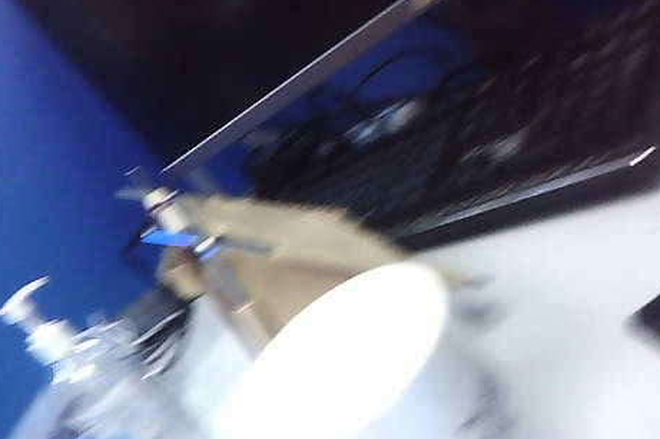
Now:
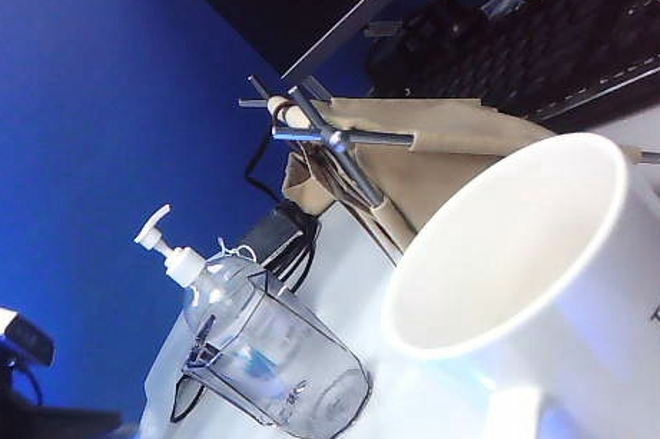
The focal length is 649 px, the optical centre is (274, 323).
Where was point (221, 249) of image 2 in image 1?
[89, 327]
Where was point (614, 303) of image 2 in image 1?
[432, 416]
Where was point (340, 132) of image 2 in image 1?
[207, 240]
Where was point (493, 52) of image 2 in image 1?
[355, 173]
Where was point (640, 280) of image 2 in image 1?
[452, 398]
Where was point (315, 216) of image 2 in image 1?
[187, 302]
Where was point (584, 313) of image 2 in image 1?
[408, 424]
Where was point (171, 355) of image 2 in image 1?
[27, 433]
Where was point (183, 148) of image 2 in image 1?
[61, 223]
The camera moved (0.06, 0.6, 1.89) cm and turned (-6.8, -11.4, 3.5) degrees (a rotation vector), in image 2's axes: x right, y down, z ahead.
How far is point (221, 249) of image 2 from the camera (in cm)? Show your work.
In image 1: (89, 327)
Lens distortion: small
Corrected for the turn = (89, 327) rotated by (6.8, 11.4, -3.5) degrees = (221, 258)
Disparity in y = 258 − 249 = 9 px, too small to triangulate
Depth by eye ≈ 80.1 cm
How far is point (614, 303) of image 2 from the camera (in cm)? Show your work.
In image 1: (432, 416)
Lens distortion: small
Corrected for the turn = (432, 416) rotated by (6.8, 11.4, -3.5) degrees = (579, 328)
Disparity in x = 579 − 614 = -35 px
Pixels from centre = 579 − 274 = 305 px
Depth = (focal length × move right − pixels from centre × move ahead) ÷ disparity = (649 × 0.06 − 305 × 1.89) ÷ (-35) = (38.94 − 576.45) ÷ (-35) = -537.51 ÷ (-35) = 15.4 cm
